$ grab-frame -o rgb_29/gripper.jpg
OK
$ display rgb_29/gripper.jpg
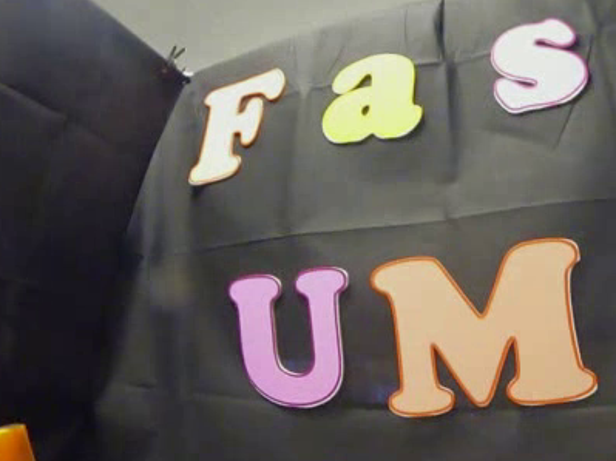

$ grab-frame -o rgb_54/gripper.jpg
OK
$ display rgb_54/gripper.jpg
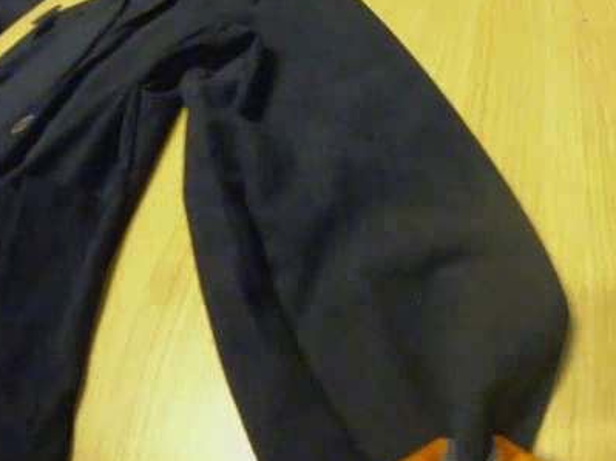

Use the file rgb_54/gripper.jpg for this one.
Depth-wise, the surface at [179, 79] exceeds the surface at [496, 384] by 16.9 cm.
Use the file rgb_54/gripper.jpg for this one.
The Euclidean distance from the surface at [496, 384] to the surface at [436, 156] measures 11.5 cm.
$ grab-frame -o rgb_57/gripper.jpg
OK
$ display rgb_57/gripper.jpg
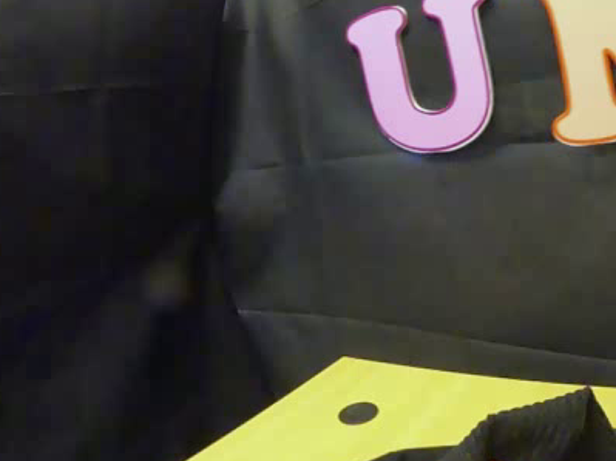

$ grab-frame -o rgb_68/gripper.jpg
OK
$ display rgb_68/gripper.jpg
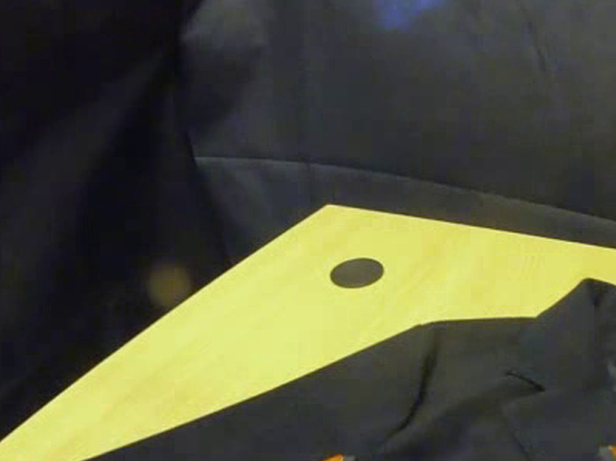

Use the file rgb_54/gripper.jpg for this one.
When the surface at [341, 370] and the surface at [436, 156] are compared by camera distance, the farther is the surface at [436, 156].
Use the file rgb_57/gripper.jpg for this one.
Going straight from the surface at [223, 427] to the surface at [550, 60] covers 112.8 cm.
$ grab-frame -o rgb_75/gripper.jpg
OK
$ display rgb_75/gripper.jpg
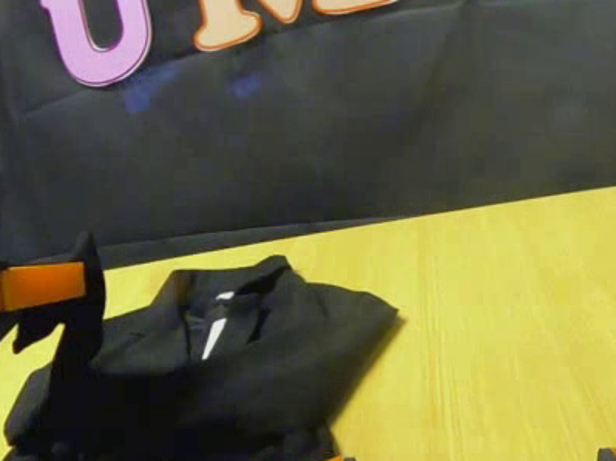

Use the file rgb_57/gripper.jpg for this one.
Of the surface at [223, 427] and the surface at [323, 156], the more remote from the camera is the surface at [223, 427].
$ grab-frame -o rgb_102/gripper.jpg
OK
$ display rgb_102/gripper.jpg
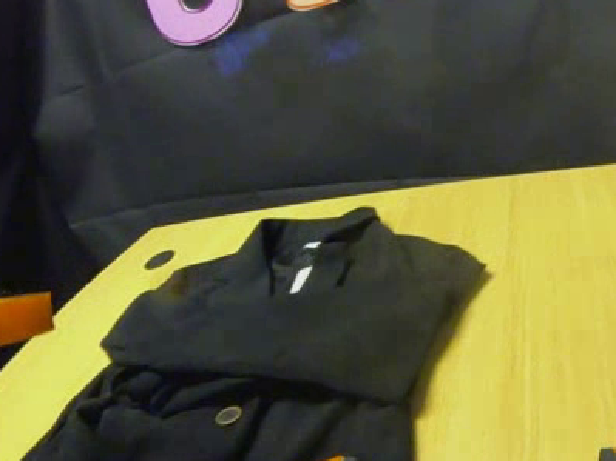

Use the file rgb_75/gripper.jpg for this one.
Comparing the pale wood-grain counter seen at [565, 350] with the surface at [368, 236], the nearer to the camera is the pale wood-grain counter seen at [565, 350].
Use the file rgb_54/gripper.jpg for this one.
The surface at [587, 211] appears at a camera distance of 18.6 cm.
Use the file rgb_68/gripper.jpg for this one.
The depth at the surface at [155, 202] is 98.4 cm.
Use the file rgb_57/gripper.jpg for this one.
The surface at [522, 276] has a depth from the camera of 73.5 cm.
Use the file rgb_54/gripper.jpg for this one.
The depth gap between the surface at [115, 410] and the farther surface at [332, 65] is 8.4 cm.
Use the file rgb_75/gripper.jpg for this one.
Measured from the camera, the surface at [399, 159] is 80.5 cm away.
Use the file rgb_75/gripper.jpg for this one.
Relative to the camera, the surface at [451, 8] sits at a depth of 67.9 cm.
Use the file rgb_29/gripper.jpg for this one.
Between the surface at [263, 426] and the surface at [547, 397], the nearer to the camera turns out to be the surface at [547, 397].
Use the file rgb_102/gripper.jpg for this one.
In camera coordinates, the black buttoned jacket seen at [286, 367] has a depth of 39.3 cm.
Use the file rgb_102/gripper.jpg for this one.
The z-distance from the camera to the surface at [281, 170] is 99.2 cm.
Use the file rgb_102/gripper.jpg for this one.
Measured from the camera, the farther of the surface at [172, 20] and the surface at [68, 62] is the surface at [68, 62].
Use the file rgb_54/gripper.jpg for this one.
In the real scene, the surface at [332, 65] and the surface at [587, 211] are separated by 16.5 cm, point to point.
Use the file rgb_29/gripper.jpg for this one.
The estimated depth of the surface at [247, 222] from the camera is 116.4 cm.
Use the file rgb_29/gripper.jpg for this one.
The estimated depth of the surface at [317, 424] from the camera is 90.1 cm.
